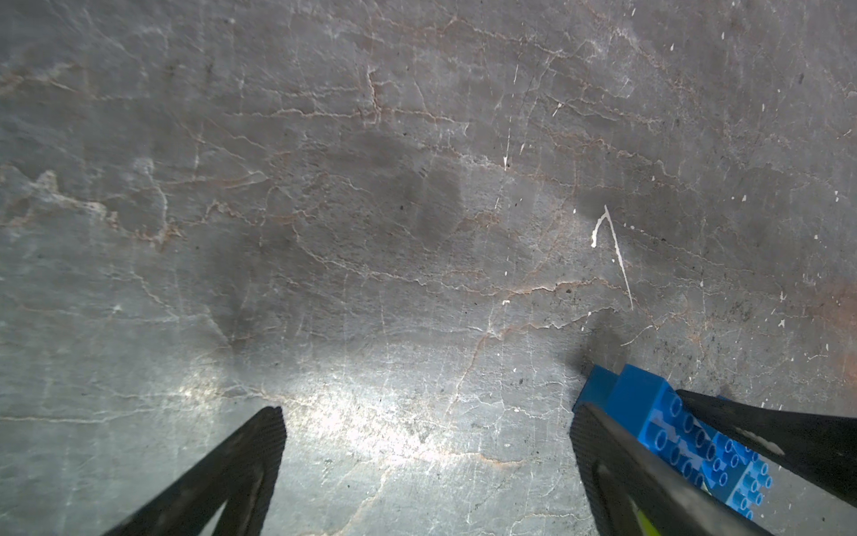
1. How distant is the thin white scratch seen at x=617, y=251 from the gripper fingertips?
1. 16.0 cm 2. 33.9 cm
1. 16.0 cm
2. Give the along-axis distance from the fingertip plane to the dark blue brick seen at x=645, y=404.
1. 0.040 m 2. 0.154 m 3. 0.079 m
1. 0.040 m
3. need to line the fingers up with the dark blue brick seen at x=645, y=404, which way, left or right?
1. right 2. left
1. right
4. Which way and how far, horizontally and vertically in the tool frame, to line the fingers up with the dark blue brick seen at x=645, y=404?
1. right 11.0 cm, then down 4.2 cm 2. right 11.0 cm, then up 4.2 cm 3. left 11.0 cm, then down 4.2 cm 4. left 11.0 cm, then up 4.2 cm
1. right 11.0 cm, then down 4.2 cm
